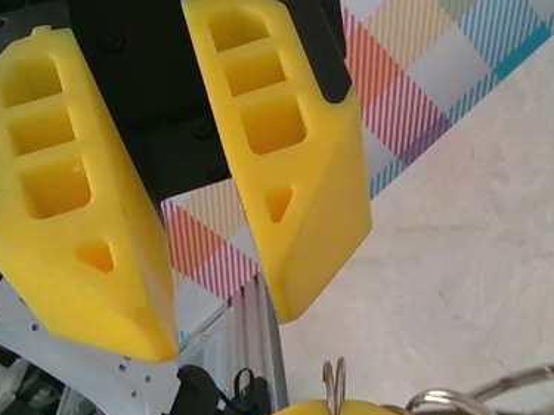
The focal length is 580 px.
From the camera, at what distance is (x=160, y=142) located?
0.159 m

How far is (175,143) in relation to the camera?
0.160 meters

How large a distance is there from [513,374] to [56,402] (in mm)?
1162

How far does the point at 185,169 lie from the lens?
0.545ft

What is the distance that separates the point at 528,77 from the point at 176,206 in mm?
487

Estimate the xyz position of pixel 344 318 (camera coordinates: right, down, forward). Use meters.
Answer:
(0.078, 0.126, 0.657)

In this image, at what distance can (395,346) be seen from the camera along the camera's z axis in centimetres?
56.5

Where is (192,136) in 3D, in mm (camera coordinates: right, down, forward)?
(-23, -19, 161)

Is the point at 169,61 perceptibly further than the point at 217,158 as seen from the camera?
No

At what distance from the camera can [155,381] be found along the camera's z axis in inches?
21.23

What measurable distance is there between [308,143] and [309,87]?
0.012 meters

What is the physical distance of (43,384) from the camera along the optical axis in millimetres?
1363

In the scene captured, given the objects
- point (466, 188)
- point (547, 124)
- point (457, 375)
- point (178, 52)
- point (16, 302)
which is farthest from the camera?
point (466, 188)

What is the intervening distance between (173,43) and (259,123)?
0.050 meters

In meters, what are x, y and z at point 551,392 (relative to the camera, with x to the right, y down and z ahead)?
(0.202, 0.136, 0.409)

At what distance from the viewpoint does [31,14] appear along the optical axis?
0.409 feet

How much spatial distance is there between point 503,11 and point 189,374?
0.583m

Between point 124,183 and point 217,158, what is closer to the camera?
point 124,183

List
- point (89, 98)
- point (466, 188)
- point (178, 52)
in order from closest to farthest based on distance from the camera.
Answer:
point (89, 98) < point (178, 52) < point (466, 188)

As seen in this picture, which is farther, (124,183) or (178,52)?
(178,52)

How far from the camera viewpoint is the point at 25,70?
113mm

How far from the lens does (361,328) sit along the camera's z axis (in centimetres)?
62.4

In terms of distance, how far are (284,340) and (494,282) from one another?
297 millimetres
